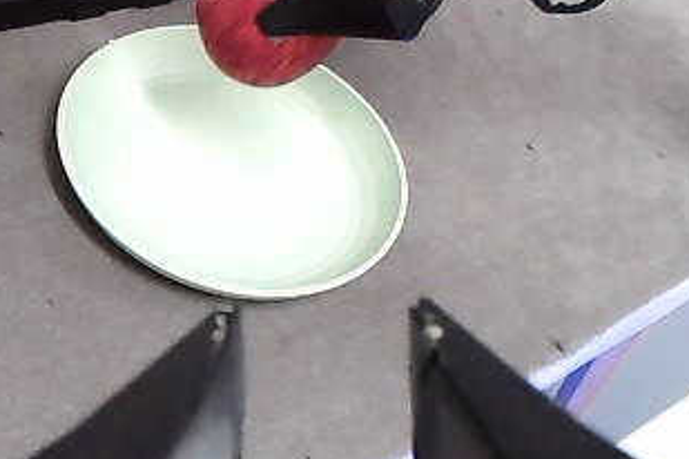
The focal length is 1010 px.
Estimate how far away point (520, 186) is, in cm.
65.5
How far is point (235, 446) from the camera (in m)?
0.118
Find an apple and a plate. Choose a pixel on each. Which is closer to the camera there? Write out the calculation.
Apple: at (261, 10), depth ≈ 50.3 cm
Plate: at (233, 163), depth ≈ 57.5 cm
Comparison: 50.3 < 57.5
Closer: apple
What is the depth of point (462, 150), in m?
0.660
